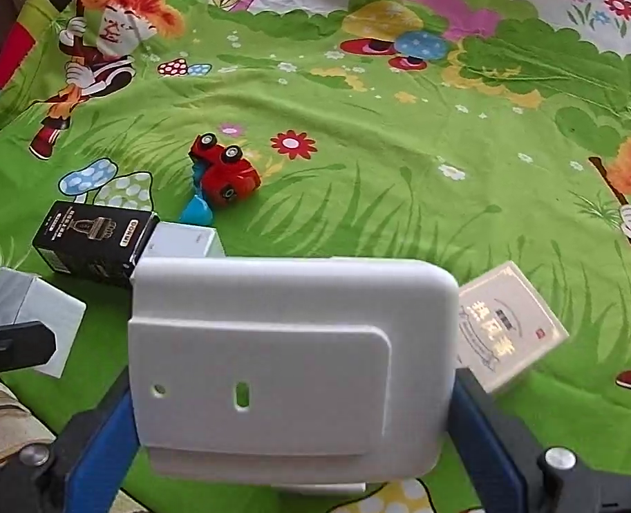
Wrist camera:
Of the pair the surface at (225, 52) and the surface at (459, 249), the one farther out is the surface at (225, 52).
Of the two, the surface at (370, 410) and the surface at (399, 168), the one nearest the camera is the surface at (370, 410).
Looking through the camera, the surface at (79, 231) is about 0.237 m away.
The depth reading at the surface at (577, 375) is 0.212 m.
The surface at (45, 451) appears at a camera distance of 0.068 m.
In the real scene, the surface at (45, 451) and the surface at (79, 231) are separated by 0.200 m, point to point.
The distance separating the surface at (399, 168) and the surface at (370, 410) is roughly 0.245 m.
